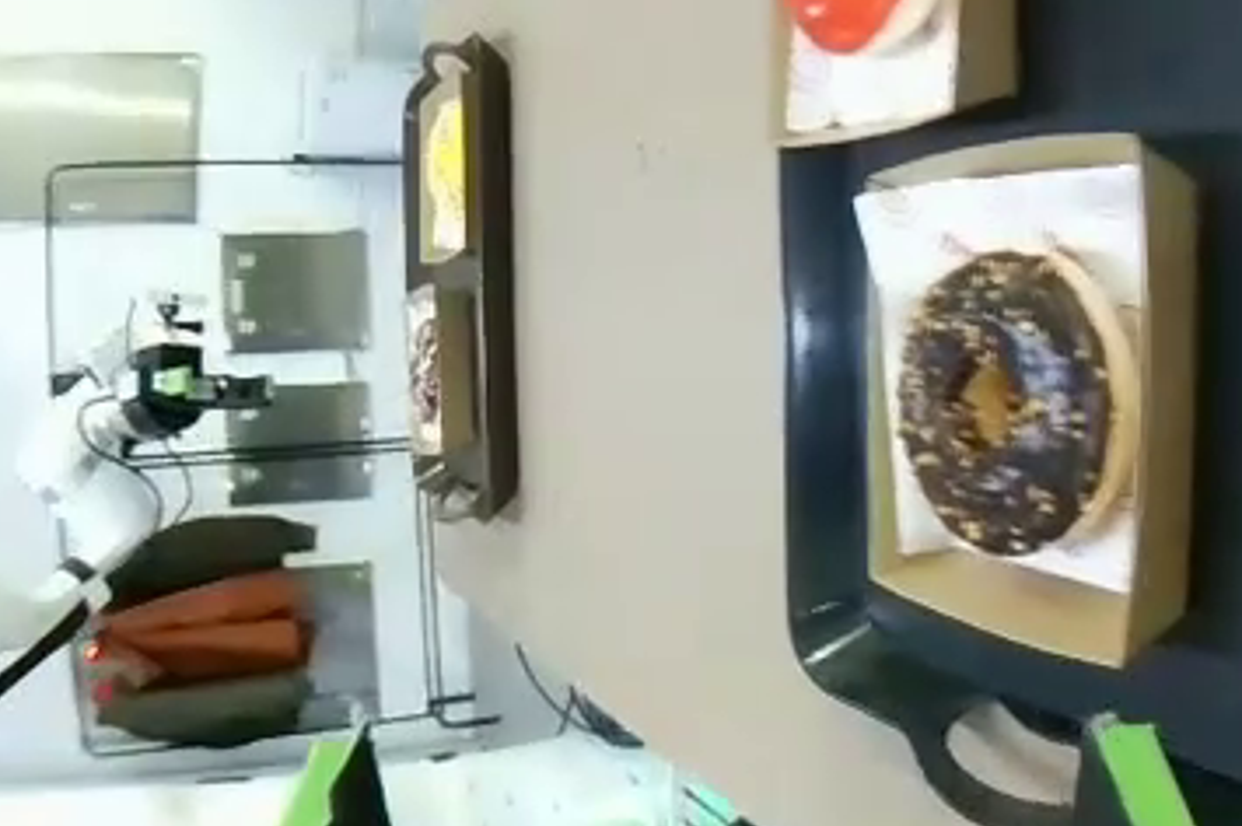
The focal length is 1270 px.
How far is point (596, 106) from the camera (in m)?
0.79
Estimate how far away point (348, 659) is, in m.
4.51
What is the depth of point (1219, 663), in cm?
34.3
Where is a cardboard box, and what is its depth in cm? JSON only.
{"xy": [1054, 614], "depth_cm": 37.1}
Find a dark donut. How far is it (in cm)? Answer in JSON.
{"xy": [1005, 393], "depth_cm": 38.1}
